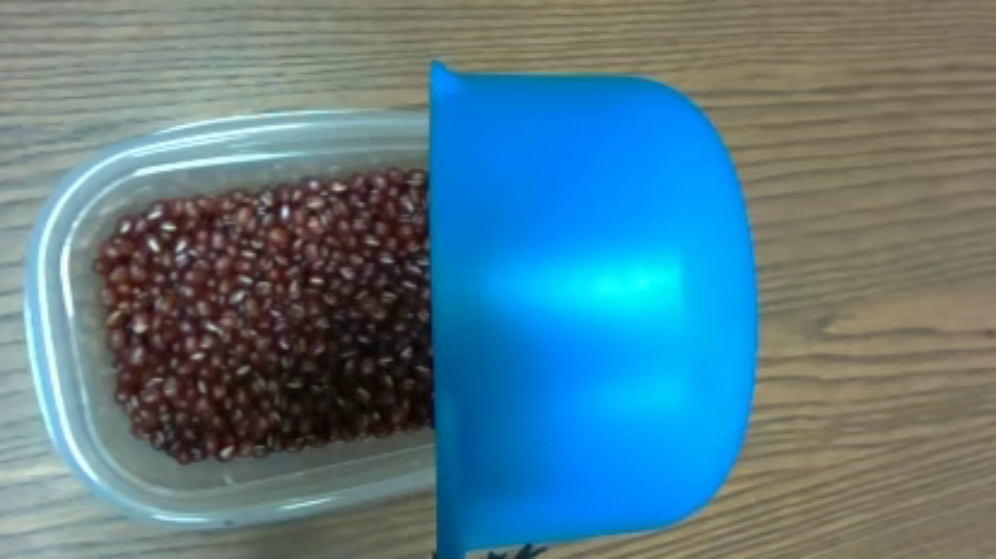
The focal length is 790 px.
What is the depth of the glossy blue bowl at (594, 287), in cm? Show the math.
True size ≈ 3.8 cm
Edges: (435, 310), (756, 305)
Apparent size = sqrt((756 - 435)^2 + (310 - 305)^2) = 321 px
Distance from the camera = focal length * true size / apparent size = 790 * 3.8 / 321 = 9.4 cm
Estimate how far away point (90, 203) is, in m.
0.218
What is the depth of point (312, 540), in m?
0.300
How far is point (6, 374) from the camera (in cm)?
27.0
